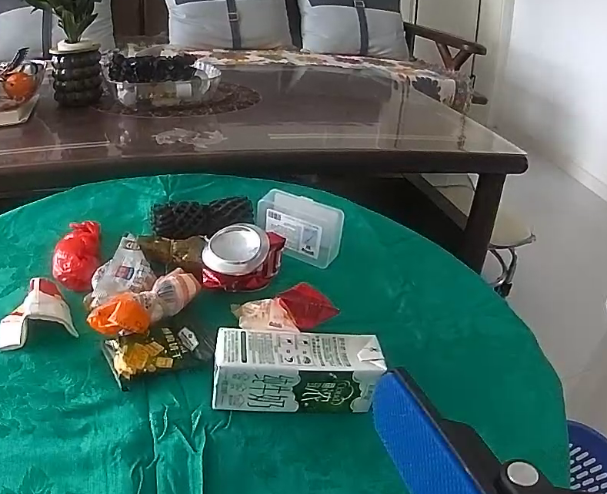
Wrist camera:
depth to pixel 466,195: 1.140m
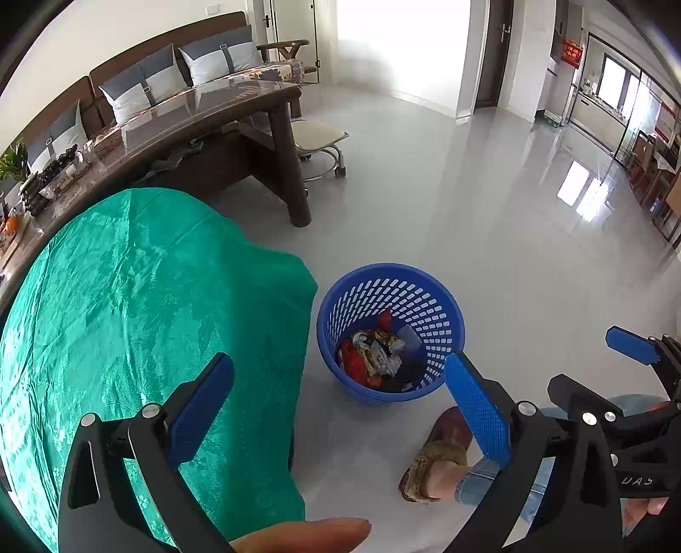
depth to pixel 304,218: 0.876m
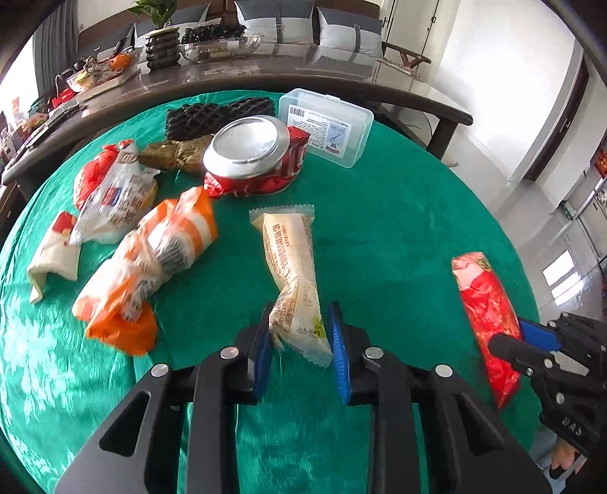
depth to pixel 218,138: 0.144m
